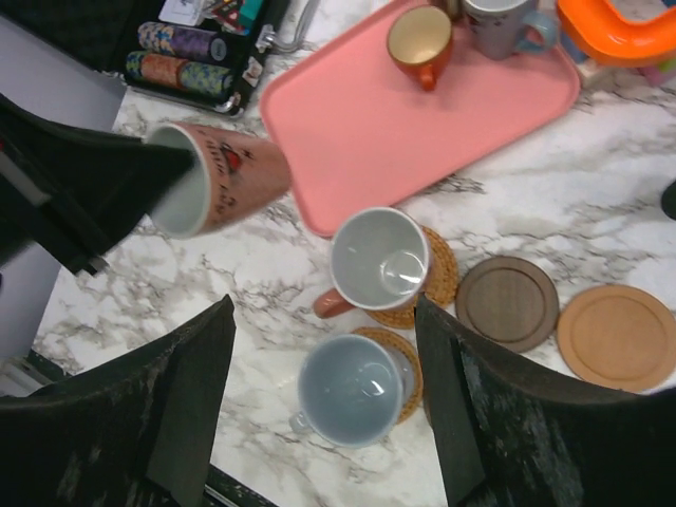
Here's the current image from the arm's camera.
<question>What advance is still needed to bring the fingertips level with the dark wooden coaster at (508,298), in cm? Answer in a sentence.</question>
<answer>The dark wooden coaster at (508,298) lies ahead of the gripper tips, along the gripper axis, by 13.4 centimeters.</answer>
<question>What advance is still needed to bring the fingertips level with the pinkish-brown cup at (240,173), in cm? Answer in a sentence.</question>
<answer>The pinkish-brown cup at (240,173) lies ahead of the gripper tips, along the gripper axis, by 11.7 centimeters.</answer>
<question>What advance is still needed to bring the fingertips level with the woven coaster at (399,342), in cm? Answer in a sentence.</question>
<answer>The woven coaster at (399,342) lies ahead of the gripper tips, along the gripper axis, by 11.8 centimeters.</answer>
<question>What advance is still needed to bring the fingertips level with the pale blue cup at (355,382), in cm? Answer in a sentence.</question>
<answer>The pale blue cup at (355,382) lies ahead of the gripper tips, along the gripper axis, by 7.5 centimeters.</answer>
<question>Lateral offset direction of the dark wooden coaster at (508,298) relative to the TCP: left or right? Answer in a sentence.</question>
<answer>Compared with the jaws, the dark wooden coaster at (508,298) is off to the right.</answer>
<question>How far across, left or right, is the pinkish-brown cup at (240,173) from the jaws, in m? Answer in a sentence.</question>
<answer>Lining my fingers up with the pinkish-brown cup at (240,173) takes a sideways move of 0.053 meters to the left.</answer>
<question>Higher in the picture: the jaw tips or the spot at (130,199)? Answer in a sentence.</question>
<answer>The spot at (130,199) is higher in the picture.</answer>
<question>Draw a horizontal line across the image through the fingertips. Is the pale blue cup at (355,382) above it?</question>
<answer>No.</answer>
